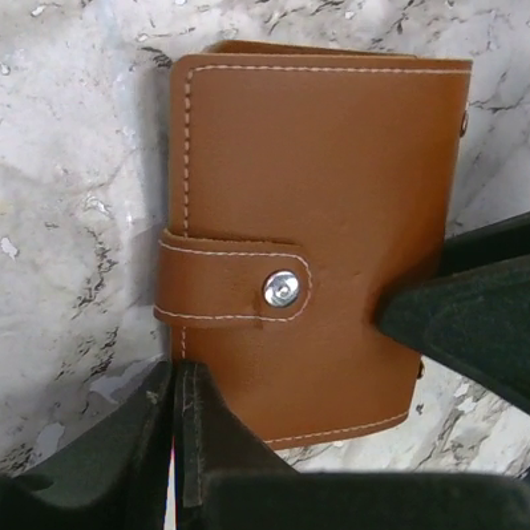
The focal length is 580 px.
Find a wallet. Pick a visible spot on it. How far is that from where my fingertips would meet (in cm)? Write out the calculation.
Where the fingertips would meet: pixel (176, 374), depth ≈ 14.9 cm
Wallet: pixel (314, 136), depth ≈ 13.0 cm
Forward = object depth - fingertip depth = 13.0 - 14.9 = -1.9 cm
Right of the fingertips ≈ 3.2 cm
Down from the fingertips ≈ -5.6 cm
Distance = √(forward² + right² + down²) = √((-1.9)² + 3.2² + (-5.6)²) = 6.7 cm
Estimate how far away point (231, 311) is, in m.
0.138
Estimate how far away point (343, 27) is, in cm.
14.7
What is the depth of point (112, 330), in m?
0.141
